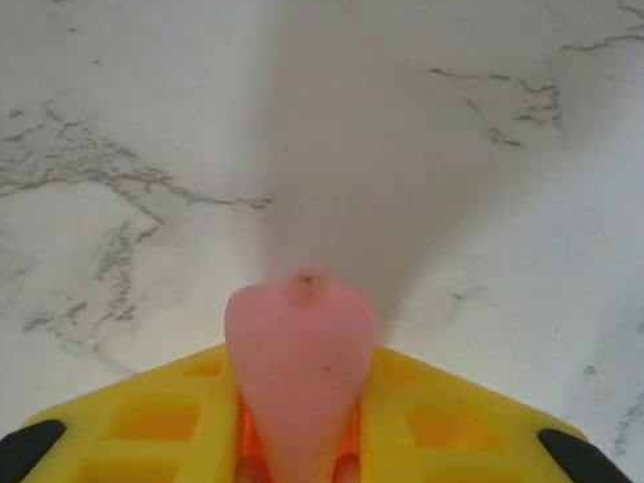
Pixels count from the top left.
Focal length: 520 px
1. At what distance from the camera does the point @ <299, 346> appear?
7.6 cm
2. which one is more distant point <207, 441> or point <510, 275>
point <510, 275>
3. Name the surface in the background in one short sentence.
It is a white surface with grey marble-like veining.
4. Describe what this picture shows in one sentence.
A gripper with yellow fingers holds a smooth pink object, wider at the top and tapering downward, above a white marble-patterned surface.
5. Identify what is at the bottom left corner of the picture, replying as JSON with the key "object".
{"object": "yellow gripper finger with a black part at its edge"}
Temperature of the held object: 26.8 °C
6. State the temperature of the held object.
26.8 °C
